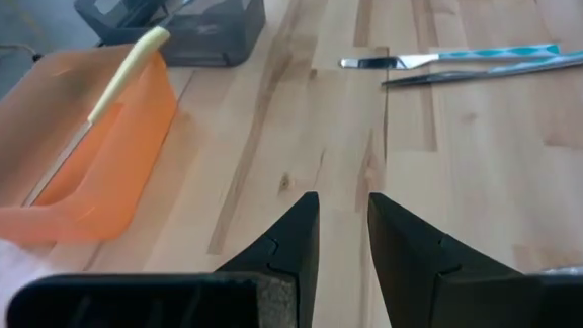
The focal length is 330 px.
Operator: Is the blade at (407, 61) left or right of the gripper, and by how much (centimetres)? Just the number. Count right as positive.
Robot: +9.2
Operator: how should u move the fingers to reach the knife at (535, 51) (side, height, depth)
In centimetres, please. Just the number. Use signs: + is right and down and forward.
Robot: +22.3, -3.6, +26.2
Operator: How far in front of the tool tip does the blade at (407, 61) sit along the gripper's pointing direction, ignoring sideways offset (centimetres)? Just the number.
Robot: 28.0
